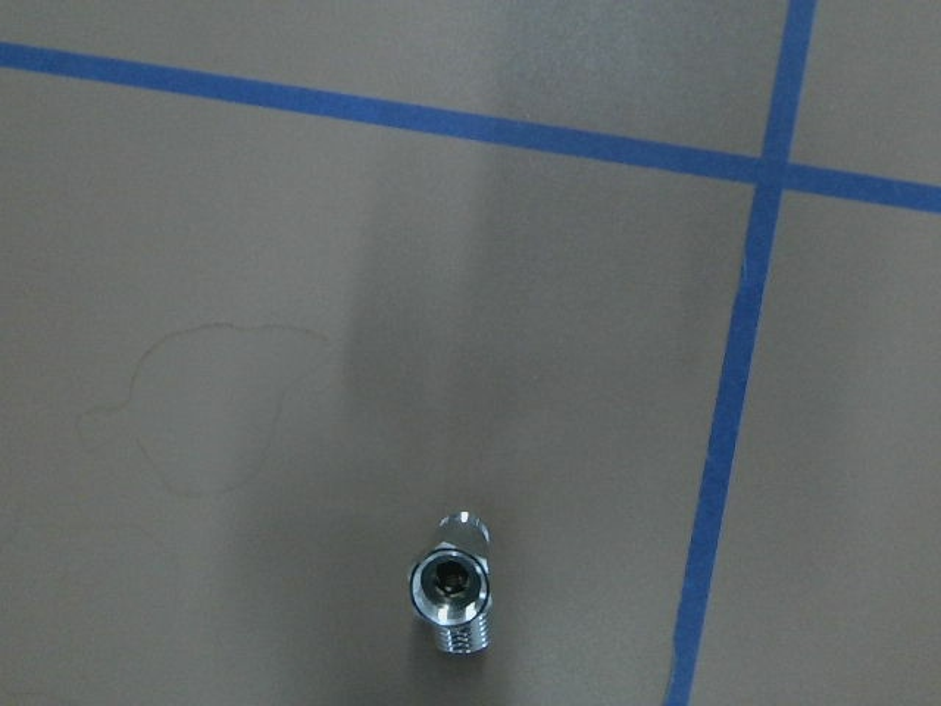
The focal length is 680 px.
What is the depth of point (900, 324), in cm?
25.0
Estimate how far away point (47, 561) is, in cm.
27.2
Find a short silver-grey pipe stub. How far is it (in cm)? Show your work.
Pixel: (449, 581)
Edges: (411, 585), (490, 581)
Size in pixels = √((490 - 411)² + (585 - 581)²) = 79 px
Actual size ≈ 2.4 cm
Distance from the camera = focal length · actual size / size in pixels = 680 · 2.4 / 79 = 20.7 cm
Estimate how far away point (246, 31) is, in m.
0.26
